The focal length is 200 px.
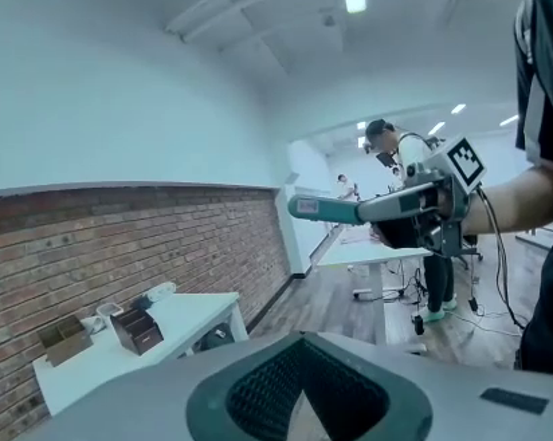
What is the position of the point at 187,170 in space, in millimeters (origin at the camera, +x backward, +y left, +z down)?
(-1365, 624, -351)

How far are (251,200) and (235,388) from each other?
231.7 centimetres

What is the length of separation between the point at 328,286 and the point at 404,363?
8.381ft

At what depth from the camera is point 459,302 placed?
127.2 centimetres

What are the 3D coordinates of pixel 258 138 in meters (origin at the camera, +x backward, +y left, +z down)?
(-2.495, 0.237, -1.036)

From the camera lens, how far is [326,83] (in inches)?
97.20

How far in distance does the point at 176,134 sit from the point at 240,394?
157.5 cm

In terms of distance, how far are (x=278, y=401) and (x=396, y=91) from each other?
3.097m

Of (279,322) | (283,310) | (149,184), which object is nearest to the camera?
(149,184)

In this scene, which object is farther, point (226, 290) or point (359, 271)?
point (359, 271)

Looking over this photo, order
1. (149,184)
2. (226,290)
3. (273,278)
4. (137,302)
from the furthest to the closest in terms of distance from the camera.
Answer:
(273,278) > (226,290) > (149,184) > (137,302)

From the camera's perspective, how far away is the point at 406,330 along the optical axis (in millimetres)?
1224

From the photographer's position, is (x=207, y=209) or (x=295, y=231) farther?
(x=295, y=231)

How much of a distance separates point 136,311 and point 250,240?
1.581 meters

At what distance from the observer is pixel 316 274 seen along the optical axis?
2950 mm

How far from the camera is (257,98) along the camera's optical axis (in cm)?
264.5

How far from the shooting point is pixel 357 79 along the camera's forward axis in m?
2.298

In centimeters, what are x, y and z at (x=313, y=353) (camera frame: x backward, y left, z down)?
(-8.9, -1.8, 6.7)

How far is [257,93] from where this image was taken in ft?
8.806

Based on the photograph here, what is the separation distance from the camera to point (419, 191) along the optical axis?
8.30 inches

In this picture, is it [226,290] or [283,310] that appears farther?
[283,310]

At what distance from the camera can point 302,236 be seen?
10.318 feet

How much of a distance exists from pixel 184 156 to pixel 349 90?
227.5 centimetres
